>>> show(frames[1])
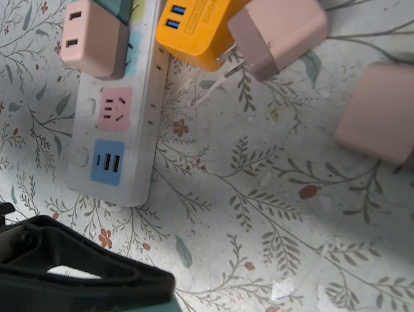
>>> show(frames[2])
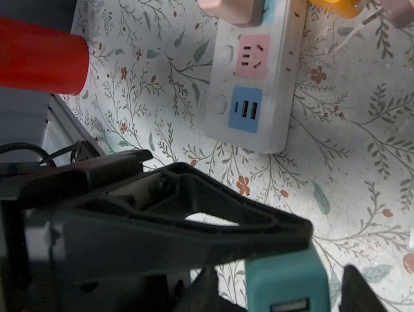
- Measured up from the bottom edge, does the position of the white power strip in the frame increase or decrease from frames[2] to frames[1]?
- decrease
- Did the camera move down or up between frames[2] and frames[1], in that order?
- up
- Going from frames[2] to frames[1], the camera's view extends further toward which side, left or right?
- right
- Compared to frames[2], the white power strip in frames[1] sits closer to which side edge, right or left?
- left
